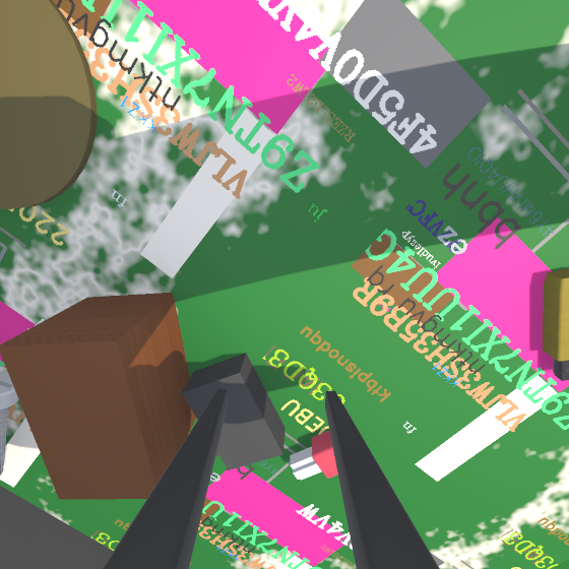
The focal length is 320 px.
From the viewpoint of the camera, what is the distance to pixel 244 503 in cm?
19.6

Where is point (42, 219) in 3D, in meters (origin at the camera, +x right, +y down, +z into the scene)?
(-0.111, -0.030, 0.147)

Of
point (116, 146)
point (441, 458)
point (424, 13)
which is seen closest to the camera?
point (424, 13)

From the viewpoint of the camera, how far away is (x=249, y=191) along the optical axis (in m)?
0.138

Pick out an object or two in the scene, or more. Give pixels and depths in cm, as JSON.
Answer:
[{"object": "block", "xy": [245, 414], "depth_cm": 15.3}, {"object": "plug", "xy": [315, 458], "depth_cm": 16.4}]

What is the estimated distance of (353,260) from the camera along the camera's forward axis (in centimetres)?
14.5

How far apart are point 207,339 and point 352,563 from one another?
17.9 centimetres

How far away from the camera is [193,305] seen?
6.15 inches

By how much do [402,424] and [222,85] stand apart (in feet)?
0.597

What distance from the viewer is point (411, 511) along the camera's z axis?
190 mm

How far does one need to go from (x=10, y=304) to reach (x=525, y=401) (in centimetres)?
26.6

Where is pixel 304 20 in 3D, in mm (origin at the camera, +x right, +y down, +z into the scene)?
(7, -97, 118)

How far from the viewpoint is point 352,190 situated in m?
0.135

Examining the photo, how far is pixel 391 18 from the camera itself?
116 millimetres

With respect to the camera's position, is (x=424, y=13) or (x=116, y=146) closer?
(x=424, y=13)

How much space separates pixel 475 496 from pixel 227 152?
22.7 cm

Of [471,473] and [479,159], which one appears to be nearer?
[479,159]

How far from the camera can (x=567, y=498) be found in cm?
18.0
